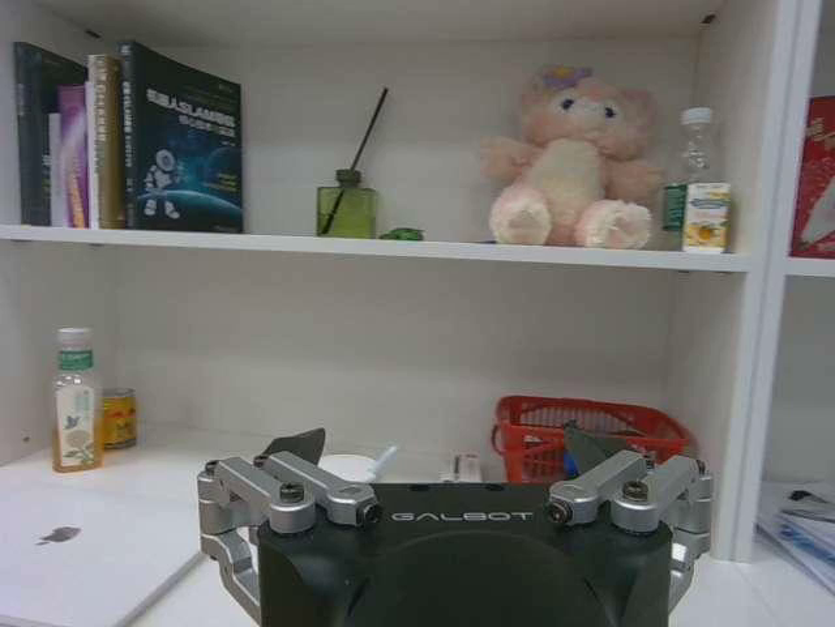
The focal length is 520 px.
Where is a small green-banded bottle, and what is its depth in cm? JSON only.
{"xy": [346, 208], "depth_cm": 81.0}
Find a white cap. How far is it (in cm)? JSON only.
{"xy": [699, 114], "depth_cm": 61.8}
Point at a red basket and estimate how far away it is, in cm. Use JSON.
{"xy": [538, 460], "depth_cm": 66.1}
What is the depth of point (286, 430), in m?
0.906
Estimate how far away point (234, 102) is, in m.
0.835
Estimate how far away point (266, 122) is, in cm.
84.9
